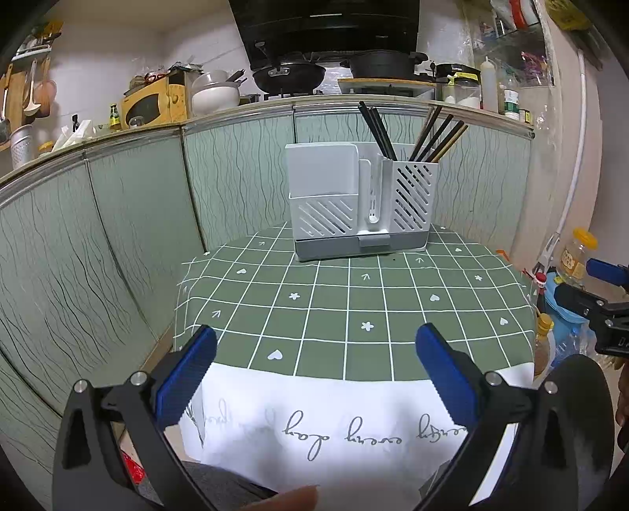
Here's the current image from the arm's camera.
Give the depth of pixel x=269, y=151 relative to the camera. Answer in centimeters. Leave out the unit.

75.4

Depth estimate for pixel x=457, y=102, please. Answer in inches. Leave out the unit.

24.5

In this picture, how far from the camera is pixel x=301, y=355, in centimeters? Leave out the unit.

24.3

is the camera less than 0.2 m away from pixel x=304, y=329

no

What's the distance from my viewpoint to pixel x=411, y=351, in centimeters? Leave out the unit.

23.5

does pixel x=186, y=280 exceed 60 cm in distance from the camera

no

